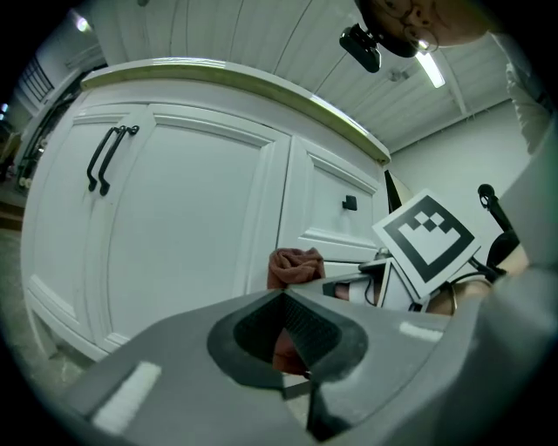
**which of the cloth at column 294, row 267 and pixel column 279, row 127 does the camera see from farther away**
Pixel column 279, row 127

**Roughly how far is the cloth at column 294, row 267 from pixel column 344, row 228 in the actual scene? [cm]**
16.5 cm

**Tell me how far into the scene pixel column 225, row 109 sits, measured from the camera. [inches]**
7.4 in

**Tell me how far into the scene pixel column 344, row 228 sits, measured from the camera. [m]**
0.250 m

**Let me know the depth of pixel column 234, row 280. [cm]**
16.5 cm

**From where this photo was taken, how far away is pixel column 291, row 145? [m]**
0.221 m

